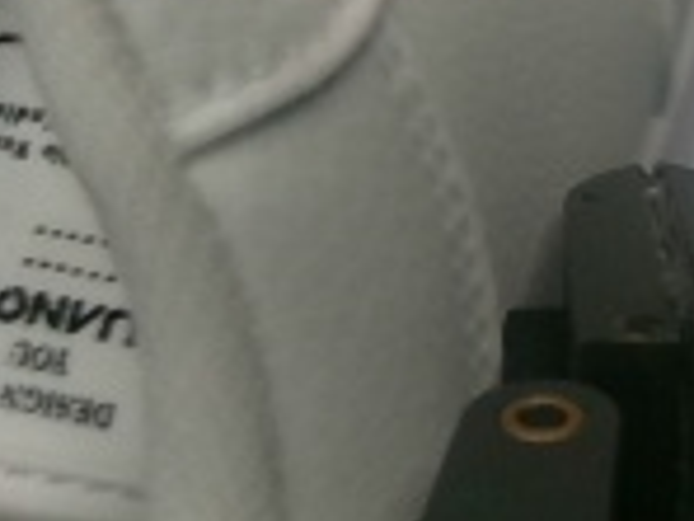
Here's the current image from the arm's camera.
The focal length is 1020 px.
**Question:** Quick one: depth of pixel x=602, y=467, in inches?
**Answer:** 2.5 in.

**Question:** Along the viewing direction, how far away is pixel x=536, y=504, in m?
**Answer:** 0.062 m.

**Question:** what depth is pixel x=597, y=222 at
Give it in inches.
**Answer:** 3.7 in.

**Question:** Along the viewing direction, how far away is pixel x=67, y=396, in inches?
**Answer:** 3.9 in.

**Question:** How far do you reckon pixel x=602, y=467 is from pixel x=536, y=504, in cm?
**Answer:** 0.6 cm.

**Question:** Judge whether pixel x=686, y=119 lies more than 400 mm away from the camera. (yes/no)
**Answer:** No.

